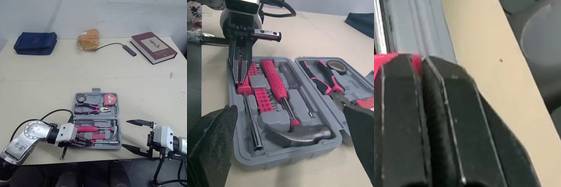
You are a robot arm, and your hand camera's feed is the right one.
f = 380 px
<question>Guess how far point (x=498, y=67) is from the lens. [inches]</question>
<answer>about 6.4 in</answer>
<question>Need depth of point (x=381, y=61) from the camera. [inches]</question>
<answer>about 4.4 in</answer>
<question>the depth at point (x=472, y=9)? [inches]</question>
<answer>about 7.1 in</answer>
